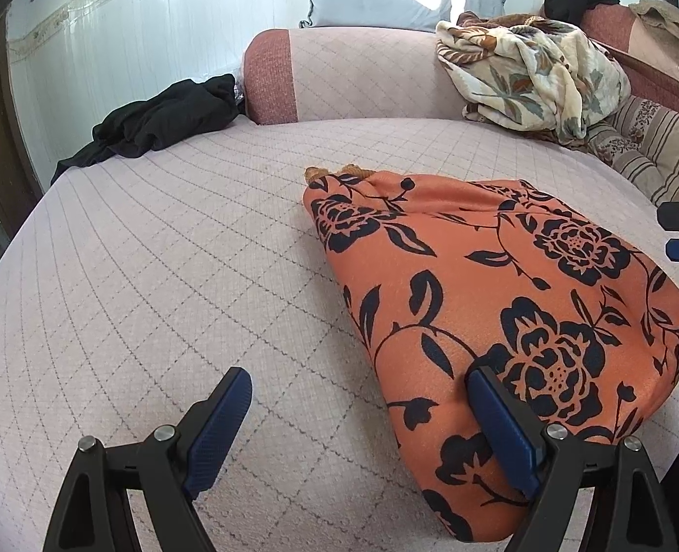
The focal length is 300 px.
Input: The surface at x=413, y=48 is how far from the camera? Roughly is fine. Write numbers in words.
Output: Sixteen inches.
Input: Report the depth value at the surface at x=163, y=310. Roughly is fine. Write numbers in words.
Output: Eight inches.
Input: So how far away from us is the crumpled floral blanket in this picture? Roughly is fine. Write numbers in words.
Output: Fifteen inches.
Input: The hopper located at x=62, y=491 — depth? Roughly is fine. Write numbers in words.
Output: Hopper not visible.
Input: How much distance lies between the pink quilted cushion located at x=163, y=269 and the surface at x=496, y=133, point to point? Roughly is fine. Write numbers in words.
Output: Twenty-two inches.
